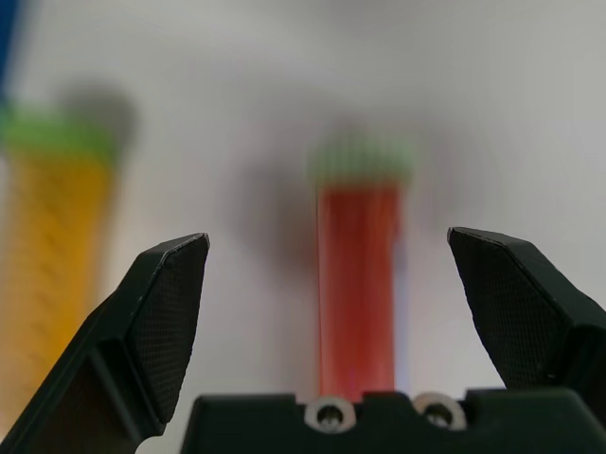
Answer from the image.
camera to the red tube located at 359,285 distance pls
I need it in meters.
0.117 meters

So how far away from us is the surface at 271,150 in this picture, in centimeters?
13.2 centimeters

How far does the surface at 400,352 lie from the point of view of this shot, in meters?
0.125 meters

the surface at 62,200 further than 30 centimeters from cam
no

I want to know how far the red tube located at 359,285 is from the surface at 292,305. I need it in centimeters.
2.7 centimeters

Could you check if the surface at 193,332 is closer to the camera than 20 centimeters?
yes

